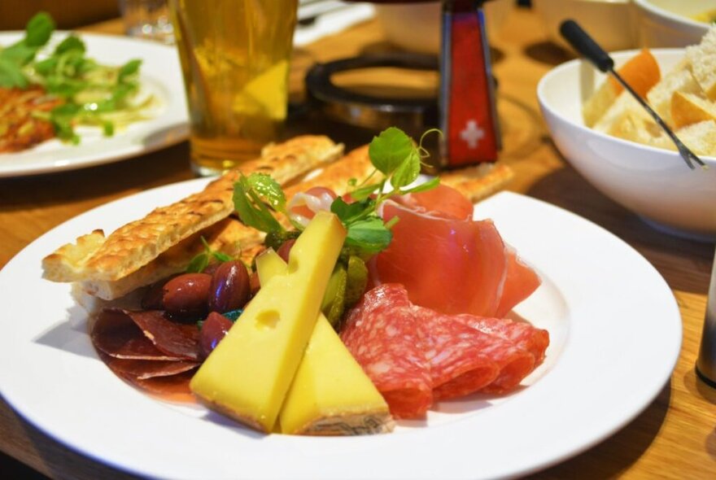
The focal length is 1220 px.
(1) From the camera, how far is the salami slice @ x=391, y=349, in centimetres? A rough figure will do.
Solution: About 46 centimetres.
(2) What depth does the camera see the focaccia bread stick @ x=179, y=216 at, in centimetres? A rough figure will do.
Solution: About 51 centimetres.
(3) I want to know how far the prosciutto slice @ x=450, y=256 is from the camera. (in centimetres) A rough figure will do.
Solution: About 51 centimetres.
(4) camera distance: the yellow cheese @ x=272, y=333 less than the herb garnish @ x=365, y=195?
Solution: Yes.
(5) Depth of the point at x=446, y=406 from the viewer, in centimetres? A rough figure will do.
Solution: About 46 centimetres.
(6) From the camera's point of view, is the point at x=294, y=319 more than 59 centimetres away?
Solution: No.
